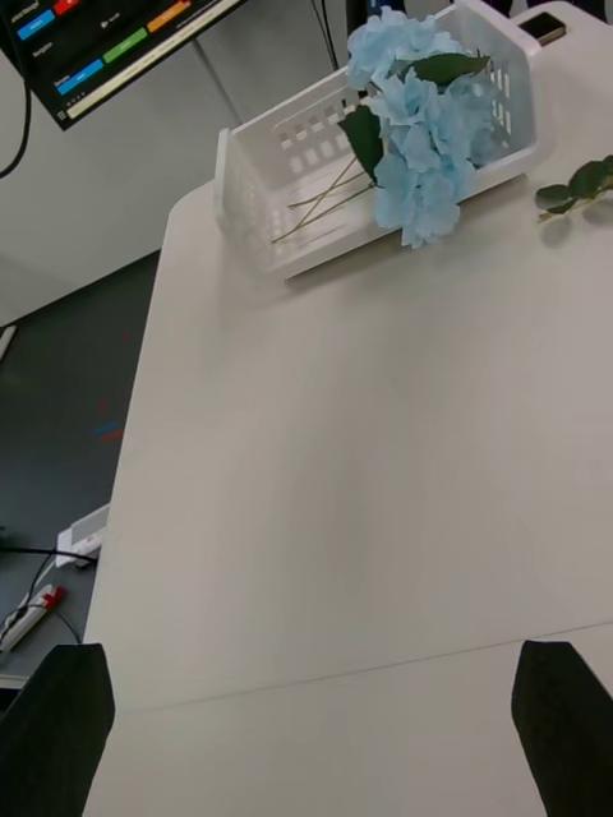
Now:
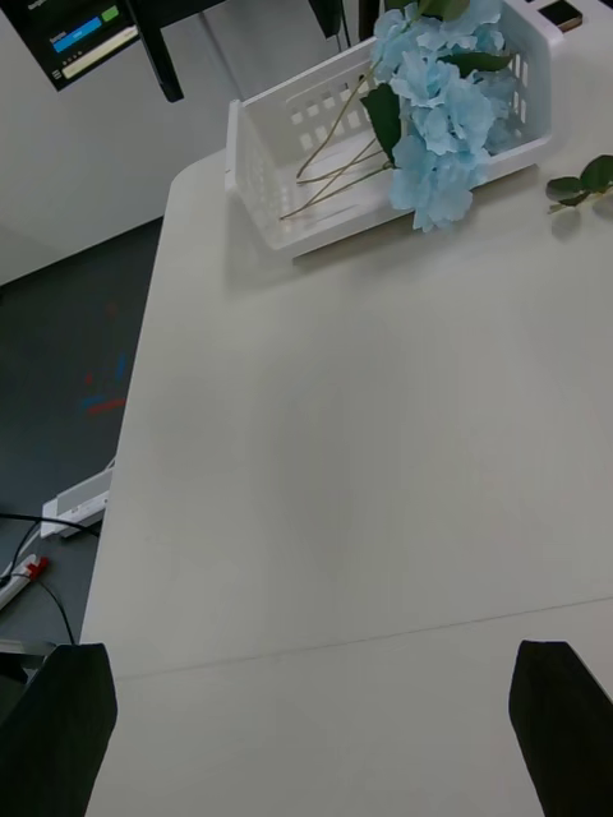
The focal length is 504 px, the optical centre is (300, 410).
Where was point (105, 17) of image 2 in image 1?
[106, 58]
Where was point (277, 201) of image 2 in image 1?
[269, 224]
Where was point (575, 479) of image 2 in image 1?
[573, 495]
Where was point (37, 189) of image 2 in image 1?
[48, 225]
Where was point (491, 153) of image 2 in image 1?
[476, 166]
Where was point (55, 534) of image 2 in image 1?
[70, 563]
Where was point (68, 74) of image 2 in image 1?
[72, 114]
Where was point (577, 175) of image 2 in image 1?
[566, 183]
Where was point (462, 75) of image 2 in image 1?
[440, 91]
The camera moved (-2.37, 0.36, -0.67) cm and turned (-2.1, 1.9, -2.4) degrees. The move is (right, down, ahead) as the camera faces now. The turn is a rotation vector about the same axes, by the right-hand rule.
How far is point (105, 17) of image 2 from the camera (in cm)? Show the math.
Same point in image 1: (106, 58)
Lens distortion: too large to triangulate
Depth by eye ~ 156.0 cm
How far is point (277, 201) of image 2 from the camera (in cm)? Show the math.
Same point in image 1: (269, 224)
Lens distortion: small
With the camera's turn undone = (269, 224) rotated by (2.1, -1.9, 2.4) degrees = (260, 201)
Disparity in x = 260 - 277 = -17 px
Pixels from centre = 260 - 300 = -40 px
Depth = (focal length * move right - pixels from centre * move ahead) / disparity = (504 * (-2.37) - (-40) * (-0.67)) / (-17) = (-1194.48 - 26.8) / (-17) = -1221.28 / (-17) = 71.8 cm
